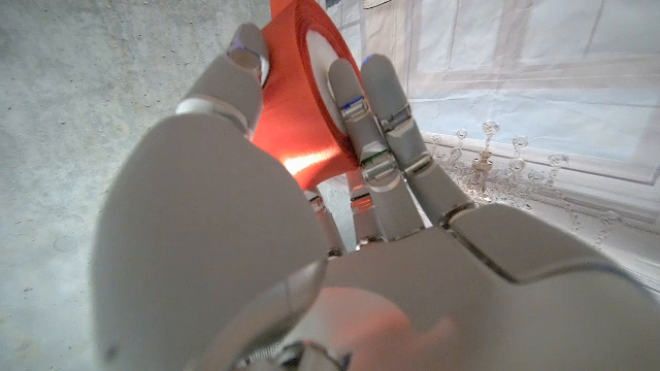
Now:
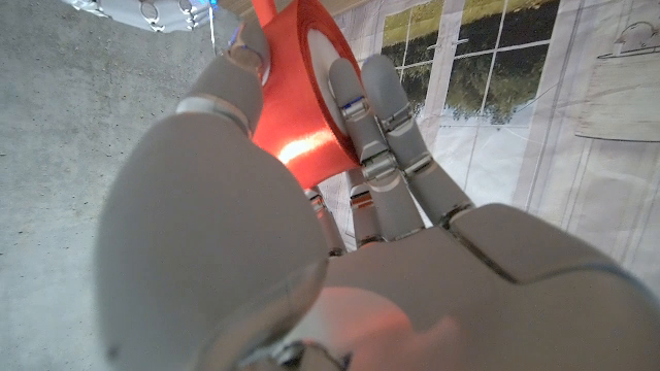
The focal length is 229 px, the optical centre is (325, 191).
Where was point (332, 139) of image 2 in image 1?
moved
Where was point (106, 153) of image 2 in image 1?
[145, 103]
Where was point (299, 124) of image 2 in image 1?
moved
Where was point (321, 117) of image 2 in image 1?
moved
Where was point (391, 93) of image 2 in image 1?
moved
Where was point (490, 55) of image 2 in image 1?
out of view
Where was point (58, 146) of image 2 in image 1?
[102, 105]
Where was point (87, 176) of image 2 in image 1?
[137, 131]
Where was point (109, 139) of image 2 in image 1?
[143, 88]
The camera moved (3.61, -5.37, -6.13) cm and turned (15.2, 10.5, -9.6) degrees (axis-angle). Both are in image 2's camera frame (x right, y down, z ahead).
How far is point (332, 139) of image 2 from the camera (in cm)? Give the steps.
Match in image 1: it moved, so can't triangulate
Estimated depth ≈ 11.1 cm
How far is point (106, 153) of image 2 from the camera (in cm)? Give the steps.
Match in image 1: (145, 103)
Lens distortion: small, but non-square pixels can throw off triangulation
Estimated depth ≈ 67.8 cm
